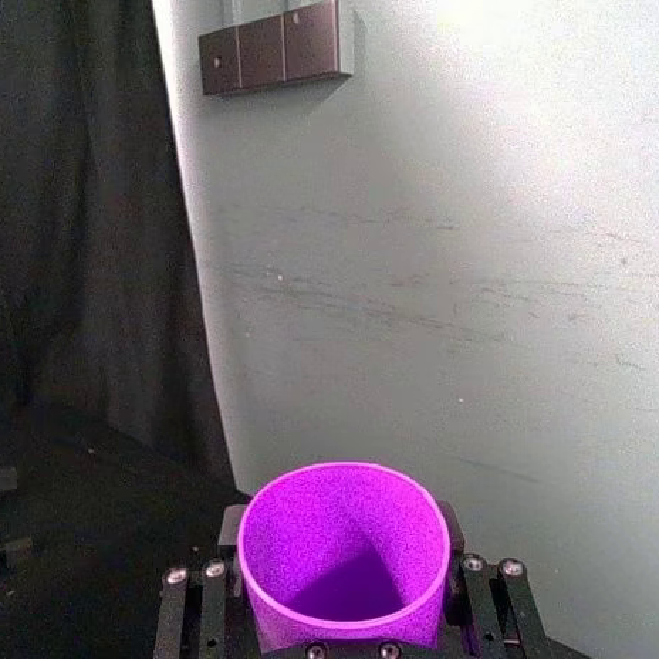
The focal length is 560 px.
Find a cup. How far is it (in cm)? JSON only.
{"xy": [344, 546], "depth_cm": 15.7}
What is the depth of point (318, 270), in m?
0.86
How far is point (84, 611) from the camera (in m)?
0.48
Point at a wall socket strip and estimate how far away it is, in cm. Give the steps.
Pixel: (280, 47)
Edges: (272, 17), (282, 84)
Size in the image = √((282 − 272)² + (84 − 17)²) = 68 px
Actual size ≈ 9.2 cm
Distance = focal length × actual size / size in the image = 560 × 9.2 / 68 = 75.8 cm
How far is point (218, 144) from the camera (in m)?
0.93
